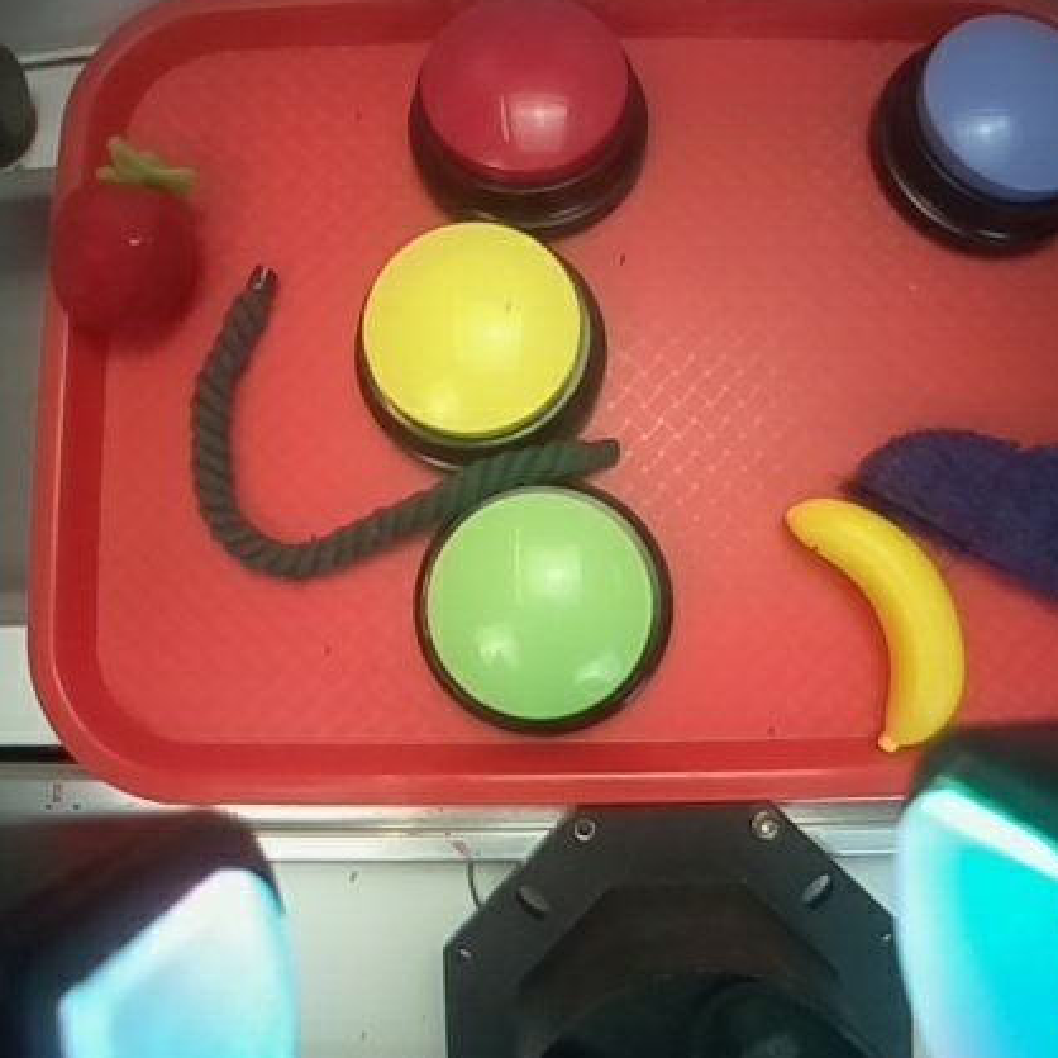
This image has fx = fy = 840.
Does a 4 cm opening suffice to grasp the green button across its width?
No.
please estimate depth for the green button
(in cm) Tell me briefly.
Maybe 25.6 cm.
